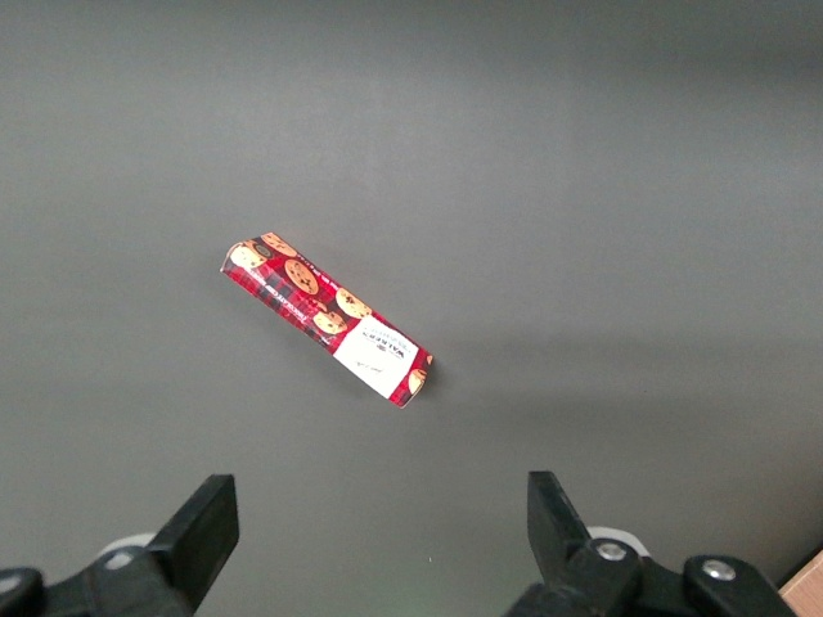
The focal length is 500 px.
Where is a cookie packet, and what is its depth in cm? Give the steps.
Position in the image: (264, 264)
Edges: (236, 242), (421, 386)
Size in the image = √((421 - 236)² + (386 - 242)²) = 234 px
Real size ≈ 25.0 cm
Depth = focal length × real size / size in the image = 500 × 25.0 / 234 = 53.4 cm
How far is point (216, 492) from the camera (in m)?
0.124
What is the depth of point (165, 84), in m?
0.516
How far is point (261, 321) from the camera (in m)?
0.571
